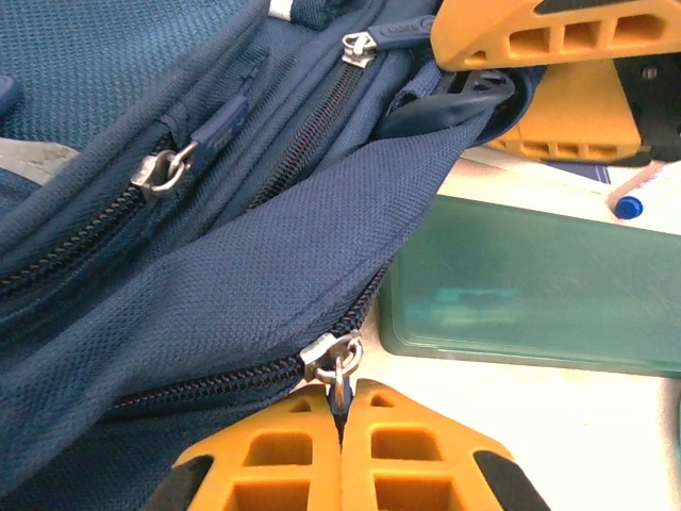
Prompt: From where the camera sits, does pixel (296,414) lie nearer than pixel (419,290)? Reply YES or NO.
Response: YES

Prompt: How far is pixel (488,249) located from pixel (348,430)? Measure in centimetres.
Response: 13.2 cm

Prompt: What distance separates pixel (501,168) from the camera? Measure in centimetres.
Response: 23.7 cm

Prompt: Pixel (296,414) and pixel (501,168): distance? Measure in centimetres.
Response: 20.6 cm

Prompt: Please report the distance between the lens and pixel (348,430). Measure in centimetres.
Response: 7.0 cm

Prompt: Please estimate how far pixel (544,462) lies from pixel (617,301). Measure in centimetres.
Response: 7.9 cm

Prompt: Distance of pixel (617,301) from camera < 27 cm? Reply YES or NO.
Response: YES

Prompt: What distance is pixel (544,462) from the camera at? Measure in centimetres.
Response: 16.5 cm

